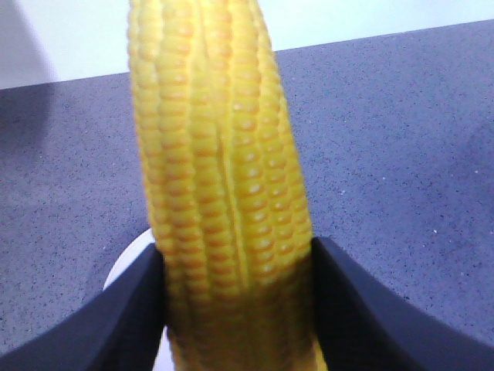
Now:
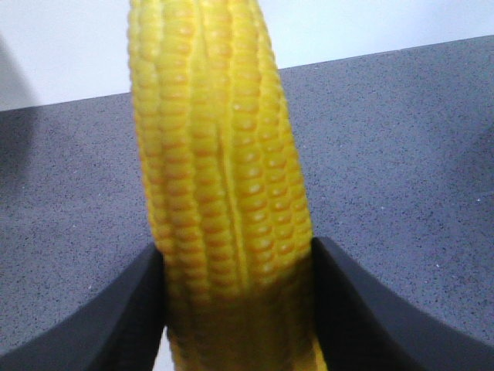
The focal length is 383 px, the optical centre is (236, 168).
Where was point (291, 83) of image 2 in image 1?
[298, 62]
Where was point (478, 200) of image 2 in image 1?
[476, 172]
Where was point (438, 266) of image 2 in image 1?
[435, 231]
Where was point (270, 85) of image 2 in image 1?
moved
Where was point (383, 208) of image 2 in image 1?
[384, 178]
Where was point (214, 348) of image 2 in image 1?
moved
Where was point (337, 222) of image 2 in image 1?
[340, 191]
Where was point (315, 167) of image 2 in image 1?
[320, 140]
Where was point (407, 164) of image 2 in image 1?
[408, 138]
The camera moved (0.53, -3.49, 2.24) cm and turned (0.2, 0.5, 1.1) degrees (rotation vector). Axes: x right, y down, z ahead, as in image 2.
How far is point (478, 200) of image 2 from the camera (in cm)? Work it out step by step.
Same point in image 1: (476, 172)
Lens distortion: small
With the camera's turn undone = (476, 172) rotated by (-0.2, -0.5, -1.1) degrees = (471, 169)
Disparity in y = 169 − 200 = -31 px
Pixels from centre = 169 − 168 = 1 px
Depth = (focal length × move down − pixels from centre × move ahead) ÷ disparity = (383 × (-3.49) − 1 × 2.24) ÷ (-31) = (-1336.67 − 2.24) ÷ (-31) = -1338.91 ÷ (-31) = 43.2 cm
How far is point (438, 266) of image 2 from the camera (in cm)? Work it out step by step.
Same point in image 1: (435, 231)
Lens distortion: small
With the camera's turn undone = (435, 231) rotated by (-0.2, -0.5, -1.1) degrees = (432, 228)
Disparity in y = 228 − 266 = -38 px
Pixels from centre = 228 − 168 = 60 px
Depth = (focal length × move down − pixels from centre × move ahead) ÷ disparity = (383 × (-3.49) − 60 × 2.24) ÷ (-38) = (-1336.67 − 134.4) ÷ (-38) = -1471.07 ÷ (-38) = 38.7 cm
